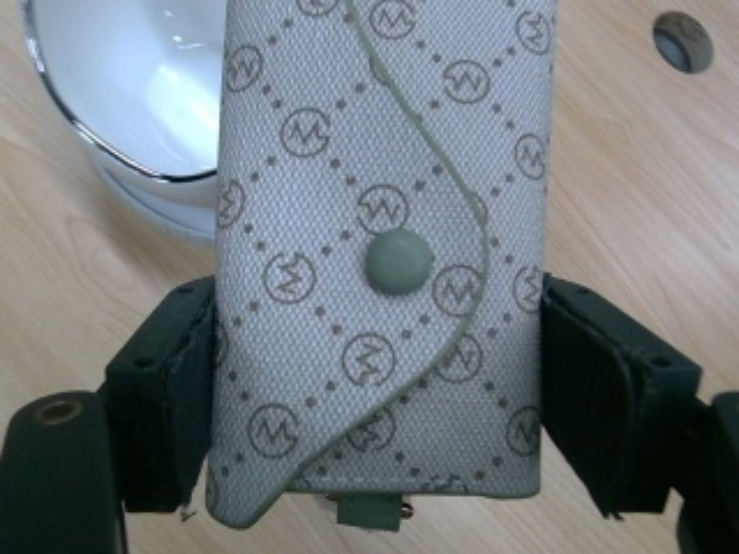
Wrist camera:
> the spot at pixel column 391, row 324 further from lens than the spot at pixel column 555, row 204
no
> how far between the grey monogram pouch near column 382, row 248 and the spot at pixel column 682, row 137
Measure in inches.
Around 13.5 inches.
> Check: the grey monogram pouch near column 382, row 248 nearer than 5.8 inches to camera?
yes
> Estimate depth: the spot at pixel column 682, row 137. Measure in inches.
Estimated at 13.5 inches.
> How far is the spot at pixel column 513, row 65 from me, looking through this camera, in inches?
Approximately 3.4 inches.
